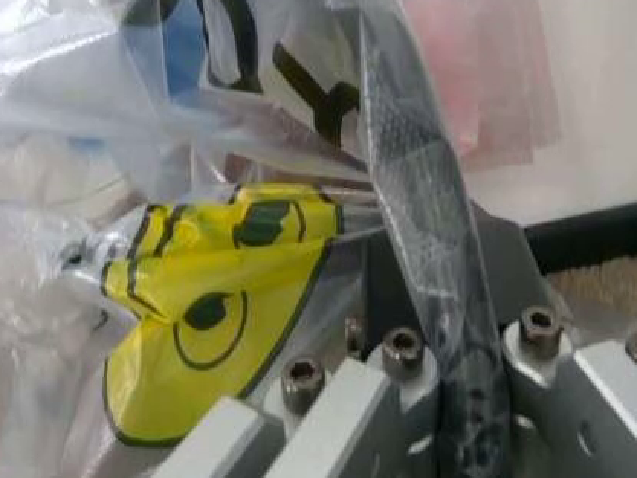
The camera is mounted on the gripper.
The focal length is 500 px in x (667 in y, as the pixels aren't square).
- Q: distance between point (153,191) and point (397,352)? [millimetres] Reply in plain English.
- I get 90 millimeters.
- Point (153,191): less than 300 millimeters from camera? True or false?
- true
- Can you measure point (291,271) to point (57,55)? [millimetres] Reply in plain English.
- Approximately 66 millimeters.
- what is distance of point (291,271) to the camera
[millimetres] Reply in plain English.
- Roughly 129 millimeters.
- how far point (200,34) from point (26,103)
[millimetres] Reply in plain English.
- Best guess: 51 millimeters.
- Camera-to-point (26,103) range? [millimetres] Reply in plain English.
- I'd estimate 130 millimeters.
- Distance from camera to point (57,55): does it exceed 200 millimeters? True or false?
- false
